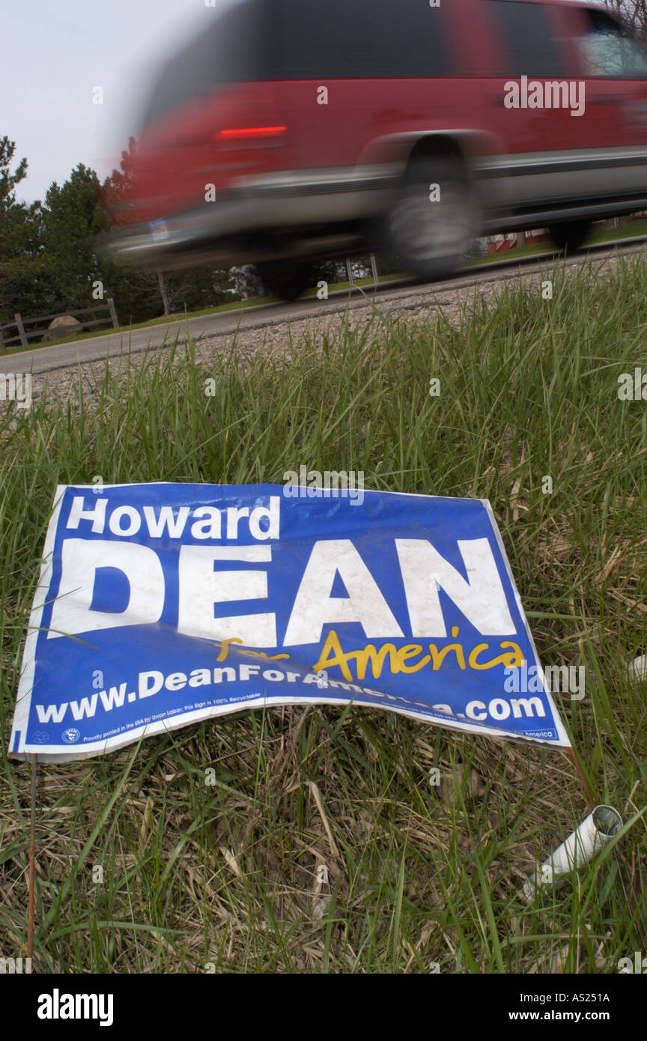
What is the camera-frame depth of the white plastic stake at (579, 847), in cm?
150.5
